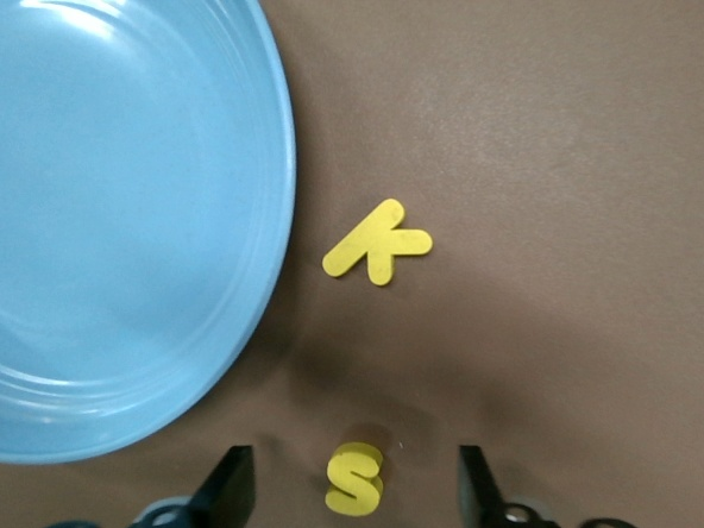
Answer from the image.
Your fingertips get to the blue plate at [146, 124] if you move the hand 7.2 centimeters left, 12.0 centimeters up and 0.6 centimeters forward.
